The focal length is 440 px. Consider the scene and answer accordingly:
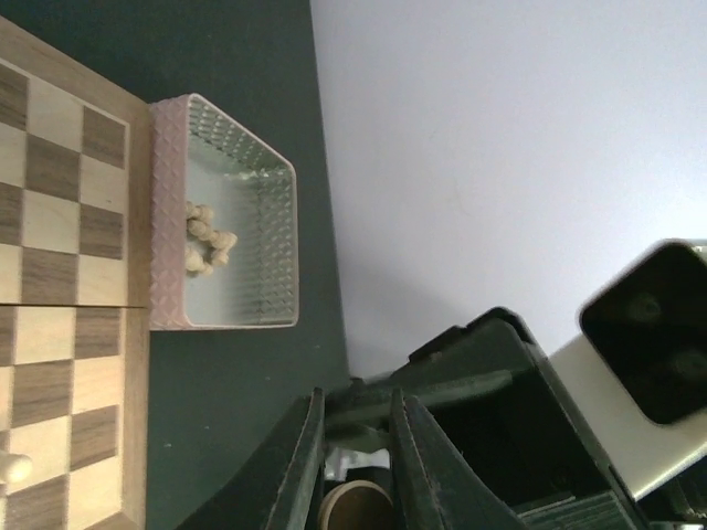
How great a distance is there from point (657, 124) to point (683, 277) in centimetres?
60.9

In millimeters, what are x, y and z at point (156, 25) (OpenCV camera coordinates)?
(-161, -196, 347)

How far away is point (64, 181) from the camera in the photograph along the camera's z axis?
23.6 centimetres

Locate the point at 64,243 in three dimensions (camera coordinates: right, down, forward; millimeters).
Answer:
(-158, -13, 233)

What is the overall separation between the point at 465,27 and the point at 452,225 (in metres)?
0.307

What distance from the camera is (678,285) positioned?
12.4cm

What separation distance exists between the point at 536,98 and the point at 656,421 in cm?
61.7

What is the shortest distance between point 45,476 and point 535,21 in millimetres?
758

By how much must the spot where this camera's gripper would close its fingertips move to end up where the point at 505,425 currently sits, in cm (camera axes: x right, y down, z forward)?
(5.0, 2.0, 5.0)

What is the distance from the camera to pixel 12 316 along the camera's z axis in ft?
0.672

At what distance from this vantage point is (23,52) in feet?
0.722

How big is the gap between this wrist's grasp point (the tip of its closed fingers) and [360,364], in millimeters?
675

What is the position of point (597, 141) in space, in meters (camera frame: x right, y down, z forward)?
(0.349, -0.182, 0.621)

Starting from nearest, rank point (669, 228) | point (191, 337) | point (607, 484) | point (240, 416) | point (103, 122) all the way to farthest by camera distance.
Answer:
point (607, 484) < point (103, 122) < point (191, 337) < point (240, 416) < point (669, 228)

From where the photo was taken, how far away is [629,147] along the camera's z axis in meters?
0.608

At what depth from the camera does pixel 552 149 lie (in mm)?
639

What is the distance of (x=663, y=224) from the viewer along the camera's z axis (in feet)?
1.982

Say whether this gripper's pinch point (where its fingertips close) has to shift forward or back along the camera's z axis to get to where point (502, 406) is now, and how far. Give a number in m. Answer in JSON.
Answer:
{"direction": "forward", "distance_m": 0.051}

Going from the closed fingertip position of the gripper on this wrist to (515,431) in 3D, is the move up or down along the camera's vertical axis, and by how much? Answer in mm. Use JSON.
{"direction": "down", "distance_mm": 21}

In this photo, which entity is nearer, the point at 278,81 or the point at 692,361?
the point at 692,361

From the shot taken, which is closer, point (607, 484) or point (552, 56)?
point (607, 484)

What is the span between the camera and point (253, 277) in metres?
0.454

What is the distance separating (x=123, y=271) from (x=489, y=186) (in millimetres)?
550

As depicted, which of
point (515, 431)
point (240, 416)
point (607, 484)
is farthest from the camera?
point (240, 416)

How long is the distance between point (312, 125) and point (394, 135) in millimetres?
143

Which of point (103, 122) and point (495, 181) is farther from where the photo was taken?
point (495, 181)

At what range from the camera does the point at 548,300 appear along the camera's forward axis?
65.8cm
